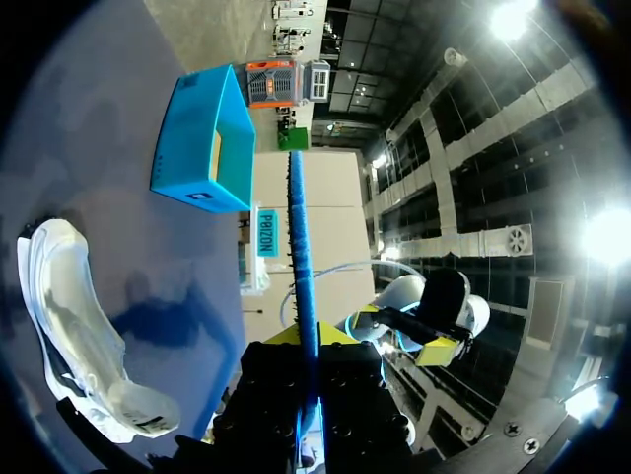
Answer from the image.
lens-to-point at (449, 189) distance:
438 centimeters
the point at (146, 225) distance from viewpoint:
30 centimeters
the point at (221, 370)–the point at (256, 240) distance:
124 centimeters
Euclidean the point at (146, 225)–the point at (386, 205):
753 centimeters
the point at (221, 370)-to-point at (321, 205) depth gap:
193 centimeters
